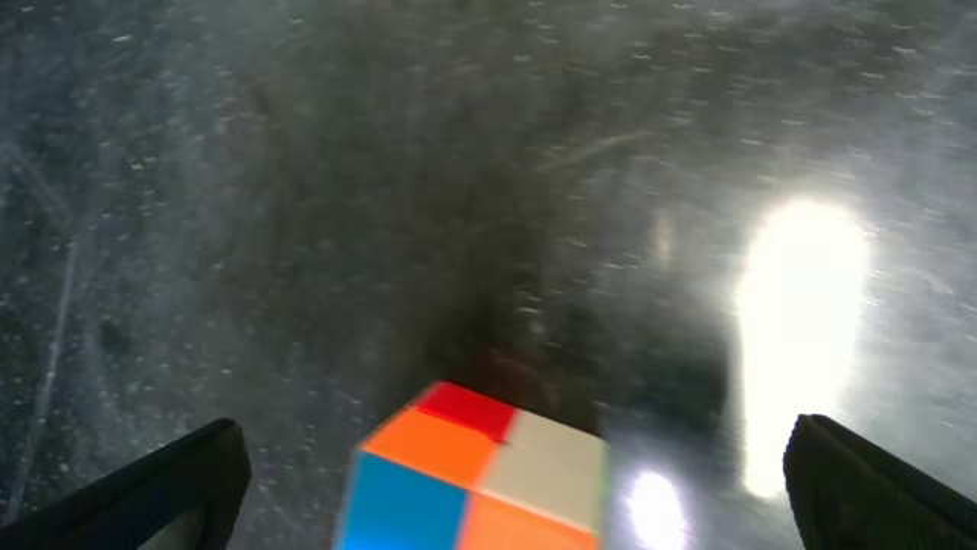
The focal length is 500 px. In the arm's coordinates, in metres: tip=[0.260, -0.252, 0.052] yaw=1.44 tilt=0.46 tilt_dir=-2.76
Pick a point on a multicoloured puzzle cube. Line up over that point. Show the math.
Multicoloured puzzle cube: at (480, 475)
Where the gripper would land: (528, 385)
Error right in the image ~ -0.003 m
Error up in the image ~ -0.008 m
Image right, in the arm's axes = (cos(yaw), sin(yaw)) = (cos(1.44), sin(1.44)) = (0.130, 0.991)
Image up, in the arm's axes = (-sin(yaw), cos(yaw)) = (-0.991, 0.130)
Move = error right * image right + error up * image up = -0.003 * (0.130, 0.991) + (-0.008) * (-0.991, 0.130) = (0.008, -0.004) m
Target = tip + move = (0.260, -0.252) + (0.008, -0.004) = (0.268, -0.256) m
Distance to move = sqrt(0.008**2 + (-0.004)**2) = 0.009 m
Lined up already (within 0.02 m)? 0.009 < 0.02, so yes
